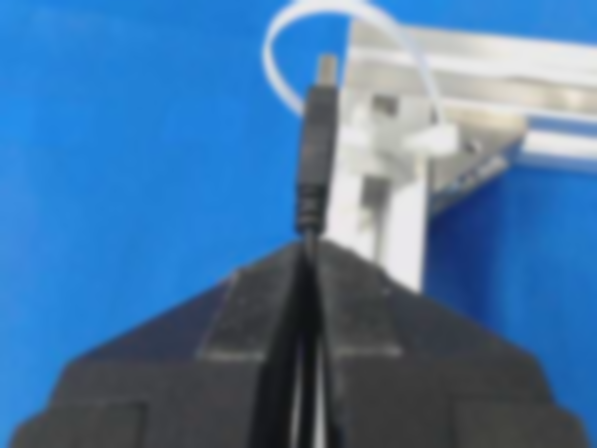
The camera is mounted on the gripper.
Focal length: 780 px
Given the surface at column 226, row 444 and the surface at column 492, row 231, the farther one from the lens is the surface at column 492, row 231.
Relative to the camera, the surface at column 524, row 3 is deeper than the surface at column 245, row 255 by 1.8 inches.
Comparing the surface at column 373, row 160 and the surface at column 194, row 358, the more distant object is the surface at column 373, row 160.
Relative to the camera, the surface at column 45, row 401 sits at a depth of 8.3 inches.
